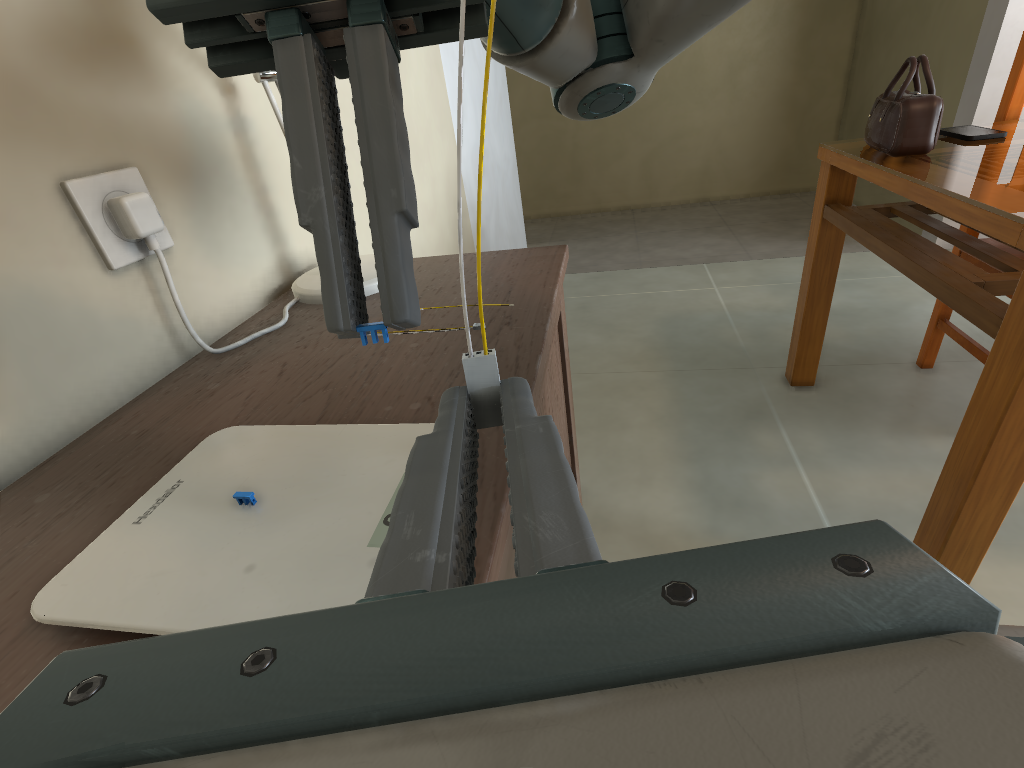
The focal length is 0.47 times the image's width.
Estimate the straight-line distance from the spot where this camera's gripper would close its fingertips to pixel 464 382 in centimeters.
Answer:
24.2

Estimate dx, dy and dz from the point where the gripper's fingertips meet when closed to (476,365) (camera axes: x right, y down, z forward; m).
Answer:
(-0.004, -0.017, -0.015)

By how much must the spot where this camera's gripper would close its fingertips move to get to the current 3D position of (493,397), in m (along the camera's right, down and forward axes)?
(0.002, -0.005, -0.010)

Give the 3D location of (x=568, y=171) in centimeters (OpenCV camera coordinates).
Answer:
(45.5, -171.2, 400.8)

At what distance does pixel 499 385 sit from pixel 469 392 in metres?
0.01

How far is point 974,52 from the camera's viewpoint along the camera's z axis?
2219mm

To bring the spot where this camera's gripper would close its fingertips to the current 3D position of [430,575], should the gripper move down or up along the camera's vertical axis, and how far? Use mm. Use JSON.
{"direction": "down", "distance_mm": 26}

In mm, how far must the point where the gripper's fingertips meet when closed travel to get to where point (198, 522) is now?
224

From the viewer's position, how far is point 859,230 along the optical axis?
120.7 centimetres

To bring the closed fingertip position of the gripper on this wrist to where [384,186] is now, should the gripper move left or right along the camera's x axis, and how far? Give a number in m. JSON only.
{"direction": "left", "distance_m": 0.041}

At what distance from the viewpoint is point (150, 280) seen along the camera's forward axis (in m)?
0.54

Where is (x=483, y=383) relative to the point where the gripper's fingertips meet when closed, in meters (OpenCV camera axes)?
(-0.002, -0.011, -0.012)

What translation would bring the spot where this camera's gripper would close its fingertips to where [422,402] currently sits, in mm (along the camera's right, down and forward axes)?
(-67, 6, 220)

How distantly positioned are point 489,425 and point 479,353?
0.03 m

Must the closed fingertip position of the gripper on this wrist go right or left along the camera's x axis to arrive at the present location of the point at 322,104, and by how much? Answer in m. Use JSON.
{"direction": "left", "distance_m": 0.067}

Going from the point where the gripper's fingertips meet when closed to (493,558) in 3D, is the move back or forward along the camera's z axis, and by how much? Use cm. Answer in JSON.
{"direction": "forward", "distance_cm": 7.2}

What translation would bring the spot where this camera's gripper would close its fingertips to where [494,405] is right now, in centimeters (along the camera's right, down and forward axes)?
(0.3, -0.2, -0.9)

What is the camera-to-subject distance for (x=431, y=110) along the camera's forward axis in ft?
4.57

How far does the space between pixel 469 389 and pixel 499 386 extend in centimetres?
1.2

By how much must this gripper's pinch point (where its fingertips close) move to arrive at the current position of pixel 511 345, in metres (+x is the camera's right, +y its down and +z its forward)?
(0.009, -0.049, 0.289)
